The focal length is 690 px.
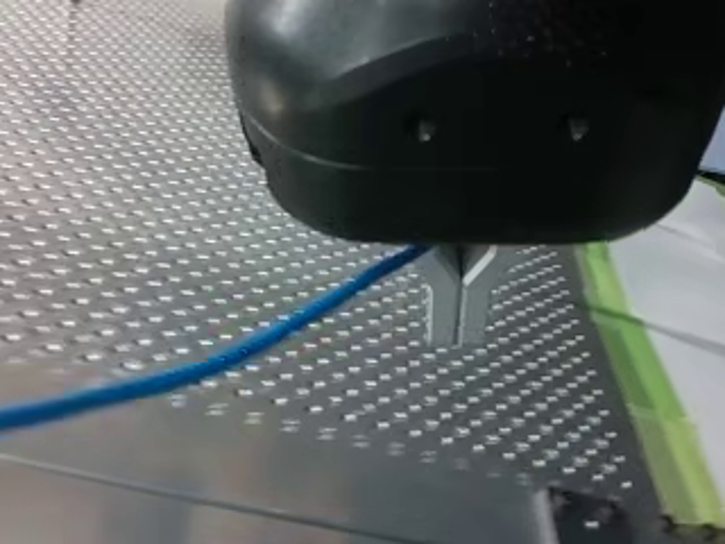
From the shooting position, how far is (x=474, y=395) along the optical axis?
43.6 cm

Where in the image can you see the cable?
(202, 370)

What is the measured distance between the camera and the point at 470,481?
37.6cm

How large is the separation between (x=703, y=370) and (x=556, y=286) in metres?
0.137

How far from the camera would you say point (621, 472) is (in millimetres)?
420

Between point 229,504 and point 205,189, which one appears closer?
point 229,504

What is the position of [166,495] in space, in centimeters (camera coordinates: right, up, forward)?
(-8.9, -10.1, 31.7)

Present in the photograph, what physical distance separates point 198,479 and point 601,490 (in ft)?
0.769

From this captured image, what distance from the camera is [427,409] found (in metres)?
0.412

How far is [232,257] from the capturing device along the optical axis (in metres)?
0.474

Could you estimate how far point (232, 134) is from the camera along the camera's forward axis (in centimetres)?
61.7

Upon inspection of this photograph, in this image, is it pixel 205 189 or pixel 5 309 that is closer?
pixel 5 309

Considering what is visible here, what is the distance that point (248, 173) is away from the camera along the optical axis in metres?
0.572

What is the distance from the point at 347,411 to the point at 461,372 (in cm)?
9.5

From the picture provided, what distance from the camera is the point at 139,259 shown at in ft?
1.453

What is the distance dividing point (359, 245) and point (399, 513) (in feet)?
0.779

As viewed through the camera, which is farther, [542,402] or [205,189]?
[205,189]

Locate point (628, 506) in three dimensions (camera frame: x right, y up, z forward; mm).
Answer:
(158, -140, 398)
